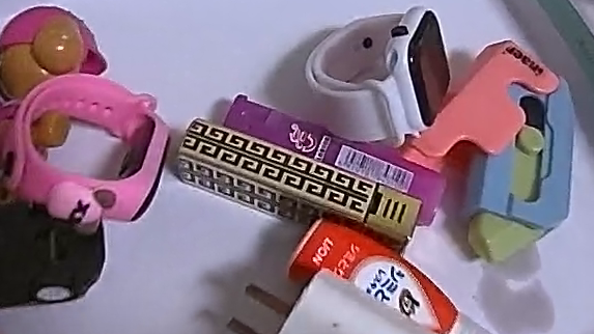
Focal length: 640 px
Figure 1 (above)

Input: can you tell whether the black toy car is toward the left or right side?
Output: left
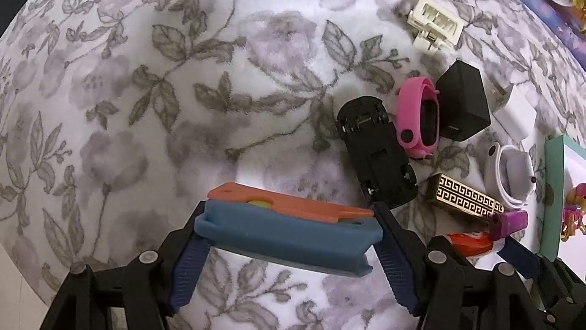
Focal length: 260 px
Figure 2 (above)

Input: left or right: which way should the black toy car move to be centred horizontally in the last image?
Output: left
